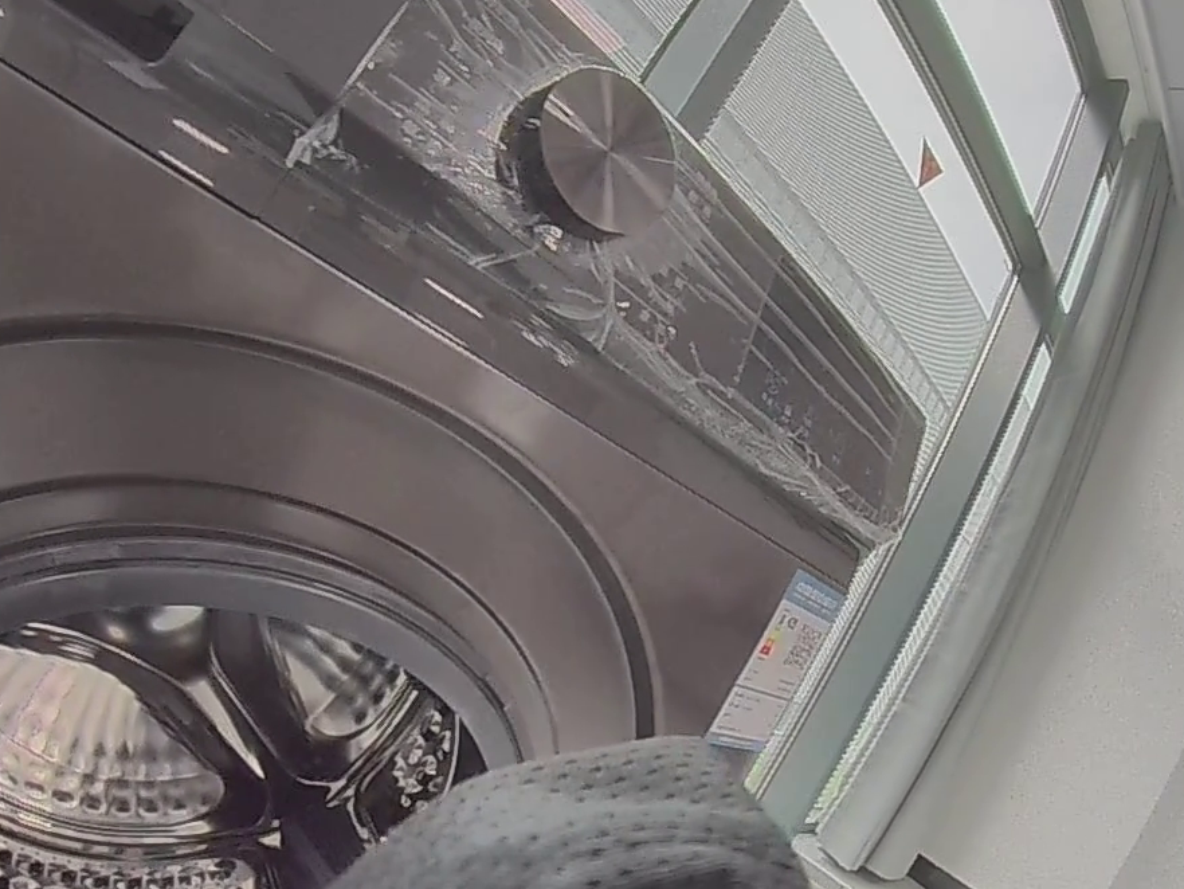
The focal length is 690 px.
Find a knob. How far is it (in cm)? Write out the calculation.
Position in the image: (587, 140)
Opposite edges: (550, 84), (640, 230)
Size in the image = sqrt((640 - 550)^2 + (230 - 84)^2) = 172 px
Physical size: about 5.8 cm
Depth = focal length * physical size / size in the image = 690 * 5.8 / 172 = 23.3 cm
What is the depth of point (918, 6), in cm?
138.0
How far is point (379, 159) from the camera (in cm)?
18.8
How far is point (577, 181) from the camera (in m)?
0.22
